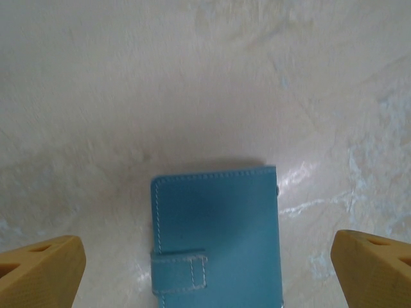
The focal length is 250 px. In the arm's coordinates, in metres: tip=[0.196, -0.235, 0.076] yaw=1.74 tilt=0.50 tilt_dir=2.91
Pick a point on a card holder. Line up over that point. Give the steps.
Card holder: pixel (218, 224)
Spot straight below the gripper: (189, 216)
Error right in the image ≈ 0.016 m
Error up in the image ≈ -0.005 m
Image right, in the arm's axes = (cos(yaw), sin(yaw)) = (cos(1.74), sin(1.74)) = (-0.168, 0.986)
Image up, in the arm's axes = (-sin(yaw), cos(yaw)) = (-0.986, -0.168)
Move = error right × image right + error up × image up = 0.016 × (-0.168, 0.986) + (-0.005) × (-0.986, -0.168) = (0.002, 0.017) m
Target = tip + move = (0.196, -0.235) + (0.002, 0.017) = (0.198, -0.218) m
Length of the move = √(0.002² + 0.017²) = 0.017 m
Lined up to begin with (within 0.02 m)? 0.017 < 0.02, so yes
